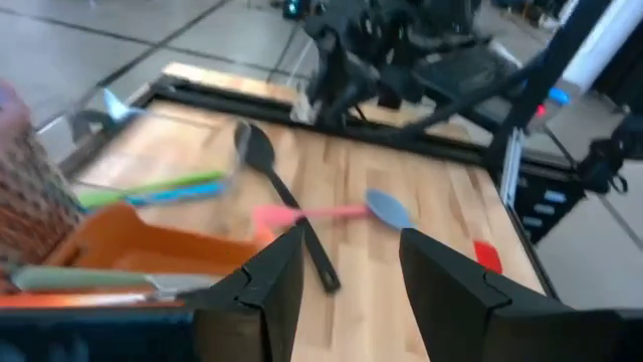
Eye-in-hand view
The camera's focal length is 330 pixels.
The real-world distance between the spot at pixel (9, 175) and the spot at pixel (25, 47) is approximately 117.9 inches.
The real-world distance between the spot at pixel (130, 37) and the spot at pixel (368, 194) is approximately 121.9 inches.
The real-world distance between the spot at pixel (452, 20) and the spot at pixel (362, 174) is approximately 12.6 inches.
